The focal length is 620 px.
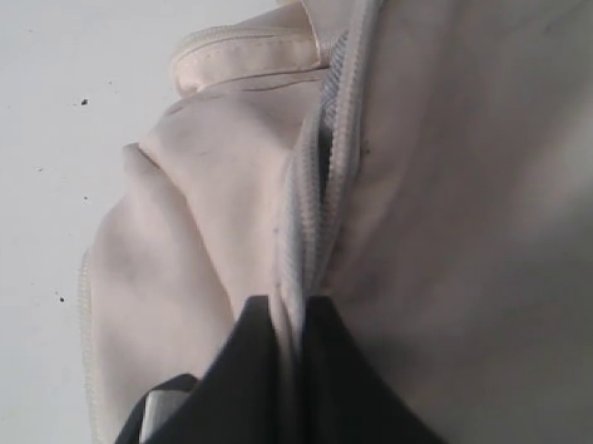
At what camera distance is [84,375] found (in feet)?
1.123

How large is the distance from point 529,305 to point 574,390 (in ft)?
0.095

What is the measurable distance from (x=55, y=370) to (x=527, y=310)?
25.6 centimetres

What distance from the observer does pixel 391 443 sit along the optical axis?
7.3 centimetres

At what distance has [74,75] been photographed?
0.423 m

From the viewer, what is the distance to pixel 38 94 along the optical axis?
42.0cm

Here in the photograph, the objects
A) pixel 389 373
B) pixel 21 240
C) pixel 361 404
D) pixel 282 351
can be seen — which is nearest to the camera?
pixel 361 404

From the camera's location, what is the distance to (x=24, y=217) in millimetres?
386

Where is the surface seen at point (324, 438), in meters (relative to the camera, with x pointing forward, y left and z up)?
(0.075, -0.003, -0.025)

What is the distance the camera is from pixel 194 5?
432mm

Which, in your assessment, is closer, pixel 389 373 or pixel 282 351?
pixel 282 351

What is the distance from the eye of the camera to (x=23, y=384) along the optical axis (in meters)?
0.347

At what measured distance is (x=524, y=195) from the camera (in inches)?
8.68

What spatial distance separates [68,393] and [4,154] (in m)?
0.166

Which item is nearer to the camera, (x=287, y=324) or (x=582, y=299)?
(x=287, y=324)

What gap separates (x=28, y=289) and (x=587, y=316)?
0.981ft

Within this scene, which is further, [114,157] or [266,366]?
[114,157]

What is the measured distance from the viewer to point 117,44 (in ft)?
1.405

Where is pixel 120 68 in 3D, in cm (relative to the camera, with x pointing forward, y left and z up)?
(42.0, 12.2, 10.7)

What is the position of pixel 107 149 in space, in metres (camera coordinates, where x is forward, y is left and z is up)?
(0.397, 0.123, 0.047)

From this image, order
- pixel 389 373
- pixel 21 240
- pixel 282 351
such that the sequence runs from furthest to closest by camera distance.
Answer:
1. pixel 21 240
2. pixel 389 373
3. pixel 282 351

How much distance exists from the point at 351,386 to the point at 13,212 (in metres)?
0.356
